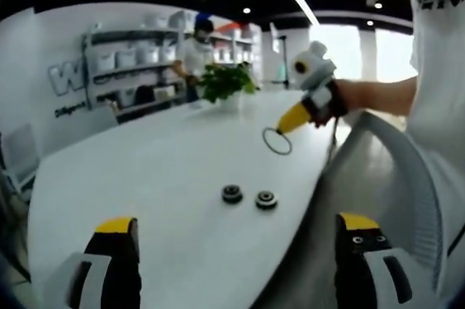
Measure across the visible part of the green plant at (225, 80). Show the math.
Actual size: about 29.0 cm
Opposite edges: (201, 86), (248, 75)
Size in pixels = sqrt((248 - 201)^2 + (86 - 75)^2) = 48 px
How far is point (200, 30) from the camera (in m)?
1.589
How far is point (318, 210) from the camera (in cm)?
29.1
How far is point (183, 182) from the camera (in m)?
0.413
